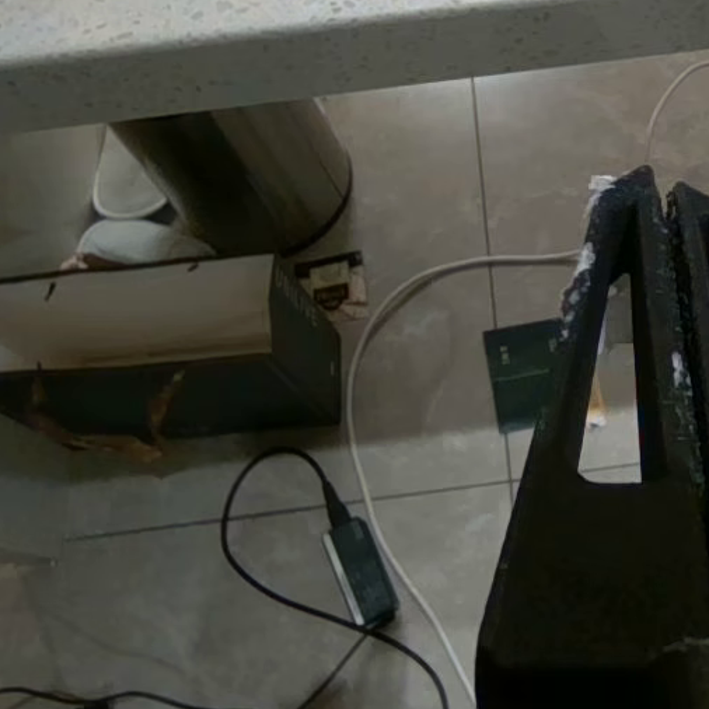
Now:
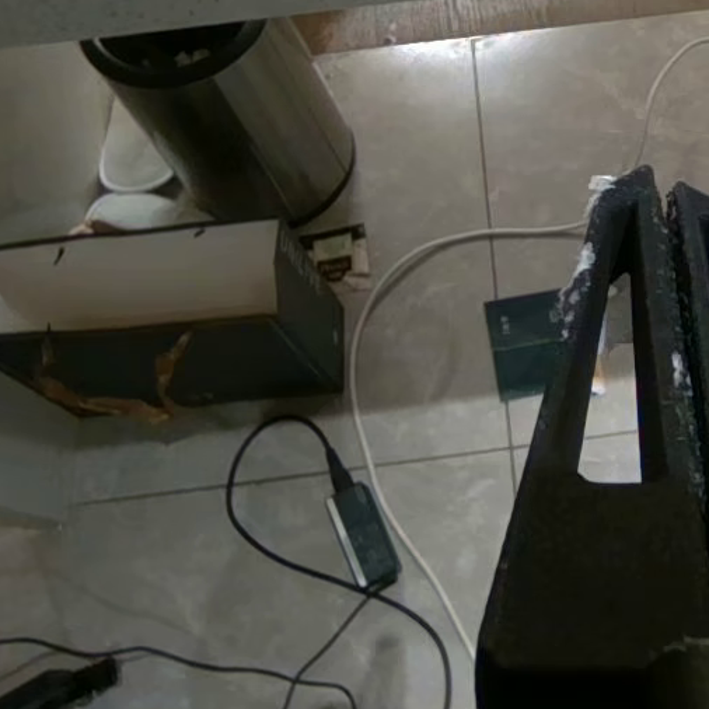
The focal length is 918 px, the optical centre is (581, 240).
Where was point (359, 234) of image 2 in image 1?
[356, 261]
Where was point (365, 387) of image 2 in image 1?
[362, 419]
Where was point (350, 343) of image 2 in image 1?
[347, 375]
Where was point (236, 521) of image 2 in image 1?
[230, 557]
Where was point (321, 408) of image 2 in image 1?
[318, 440]
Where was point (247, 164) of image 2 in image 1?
[242, 191]
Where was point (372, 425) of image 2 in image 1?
[369, 458]
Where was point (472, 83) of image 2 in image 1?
[471, 106]
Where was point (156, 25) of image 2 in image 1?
[134, 115]
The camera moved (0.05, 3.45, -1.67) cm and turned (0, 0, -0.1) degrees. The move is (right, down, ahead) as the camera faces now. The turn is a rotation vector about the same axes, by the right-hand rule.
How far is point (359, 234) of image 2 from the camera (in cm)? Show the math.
Same point in image 1: (356, 261)
Lens distortion: small
Without the rotation = (356, 261) rotated by (0, 0, 0.1) degrees = (356, 261)
Parallax in y = 261 - 234 = 27 px
Pixels from centre = 261 - 240 = 21 px
Depth = (focal length · move down - pixels from centre · move ahead) / parallax = (918 · 3.45 - 21 · (-1.67)) / 27 = (3167.1 - (-35.07)) / 27 = 3202.17 / 27 = 118.6 cm
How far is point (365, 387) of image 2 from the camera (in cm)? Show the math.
Same point in image 1: (362, 419)
Lens distortion: small
Without the rotation = (362, 419) rotated by (0, 0, 0.1) degrees = (362, 419)
Parallax in y = 419 - 387 = 32 px
Pixels from centre = 419 - 240 = 179 px
Depth = (focal length · move down - pixels from centre · move ahead) / parallax = (918 · 3.45 - 179 · (-1.67)) / 32 = (3167.1 - (-298.93)) / 32 = 3466.03 / 32 = 108.3 cm
